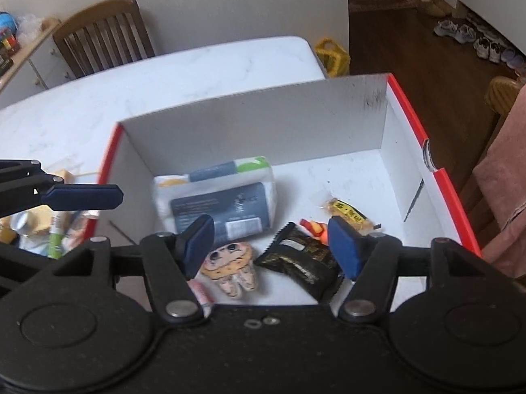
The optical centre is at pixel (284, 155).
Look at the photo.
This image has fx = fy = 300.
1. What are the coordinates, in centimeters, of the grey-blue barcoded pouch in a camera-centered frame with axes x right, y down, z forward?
[-5.0, 4.3, 27.2]
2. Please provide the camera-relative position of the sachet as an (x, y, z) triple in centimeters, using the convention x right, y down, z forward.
[2.6, 9.0, 24.1]
